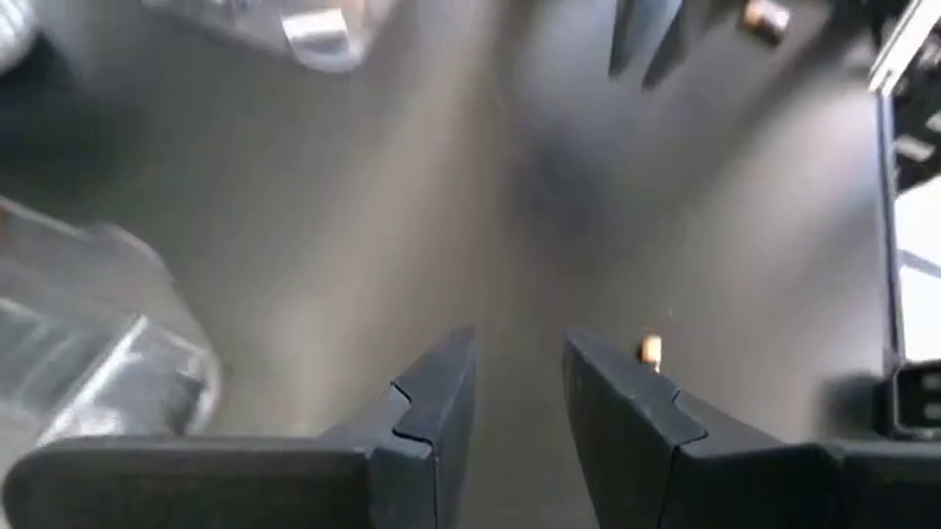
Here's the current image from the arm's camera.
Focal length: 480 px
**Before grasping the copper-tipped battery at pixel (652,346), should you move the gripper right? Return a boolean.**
true

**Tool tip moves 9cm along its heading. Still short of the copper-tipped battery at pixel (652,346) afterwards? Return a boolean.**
true

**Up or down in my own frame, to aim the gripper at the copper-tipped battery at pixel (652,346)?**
down

